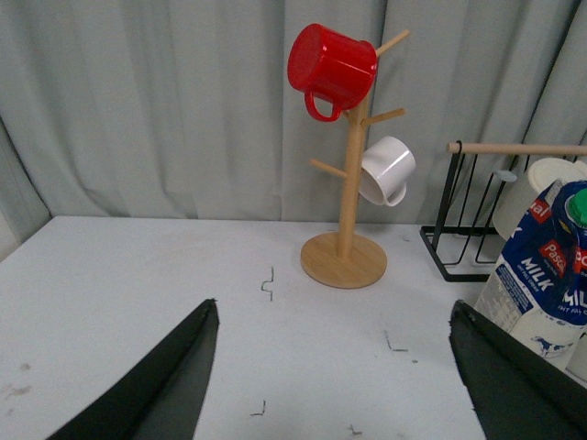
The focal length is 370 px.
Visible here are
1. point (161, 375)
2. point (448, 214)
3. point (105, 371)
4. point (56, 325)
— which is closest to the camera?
point (161, 375)

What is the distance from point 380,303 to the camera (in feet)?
1.53

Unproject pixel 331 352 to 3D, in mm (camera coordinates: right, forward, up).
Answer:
(42, 402, -139)

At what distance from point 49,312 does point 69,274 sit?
0.07m

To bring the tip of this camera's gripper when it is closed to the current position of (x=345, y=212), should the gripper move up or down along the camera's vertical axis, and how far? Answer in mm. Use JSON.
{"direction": "up", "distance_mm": 39}

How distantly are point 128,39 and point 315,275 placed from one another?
0.38 meters

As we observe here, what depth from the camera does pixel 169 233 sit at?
597mm

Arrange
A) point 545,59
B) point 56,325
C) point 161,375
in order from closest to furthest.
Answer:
point 161,375, point 56,325, point 545,59

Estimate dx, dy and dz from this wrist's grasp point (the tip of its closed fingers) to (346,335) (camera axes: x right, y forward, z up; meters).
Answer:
(0.052, 0.321, -0.105)

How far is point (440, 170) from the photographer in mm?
565

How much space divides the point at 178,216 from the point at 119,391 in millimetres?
593

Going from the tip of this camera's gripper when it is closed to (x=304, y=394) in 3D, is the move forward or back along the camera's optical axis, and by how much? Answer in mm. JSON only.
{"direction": "forward", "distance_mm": 257}

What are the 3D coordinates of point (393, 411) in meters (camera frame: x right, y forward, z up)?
(0.095, 0.345, -0.176)

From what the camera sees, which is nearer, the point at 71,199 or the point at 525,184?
the point at 525,184

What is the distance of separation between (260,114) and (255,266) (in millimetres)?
216

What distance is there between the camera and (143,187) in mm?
585

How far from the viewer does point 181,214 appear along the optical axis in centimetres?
63.0

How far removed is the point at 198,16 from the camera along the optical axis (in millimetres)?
436

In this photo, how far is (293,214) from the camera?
62.0cm

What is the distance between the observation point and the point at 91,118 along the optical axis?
20.42 inches

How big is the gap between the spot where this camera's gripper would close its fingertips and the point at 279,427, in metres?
0.28

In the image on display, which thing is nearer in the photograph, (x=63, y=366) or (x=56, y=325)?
(x=63, y=366)

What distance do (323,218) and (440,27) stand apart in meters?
0.32

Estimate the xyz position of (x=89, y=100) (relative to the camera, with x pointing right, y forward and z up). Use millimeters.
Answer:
(-283, 503, 174)

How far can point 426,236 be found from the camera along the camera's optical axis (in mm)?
584

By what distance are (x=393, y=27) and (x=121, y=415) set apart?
1.604ft

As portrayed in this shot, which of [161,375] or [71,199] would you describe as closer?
[161,375]
